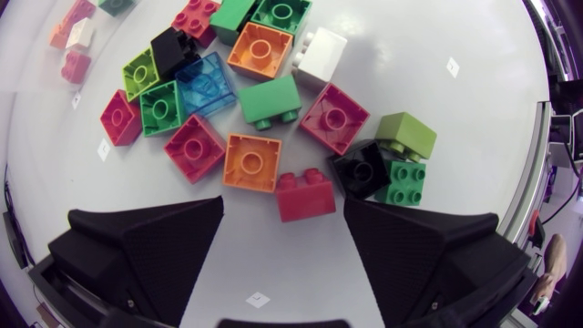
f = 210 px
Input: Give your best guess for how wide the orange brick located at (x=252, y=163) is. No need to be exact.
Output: Approximately 3 cm
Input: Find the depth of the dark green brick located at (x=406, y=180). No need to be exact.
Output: Approximately 12 cm
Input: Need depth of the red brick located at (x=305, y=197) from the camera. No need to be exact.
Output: Approximately 11 cm
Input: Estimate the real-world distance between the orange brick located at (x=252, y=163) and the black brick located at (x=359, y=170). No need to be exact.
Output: Approximately 7 cm
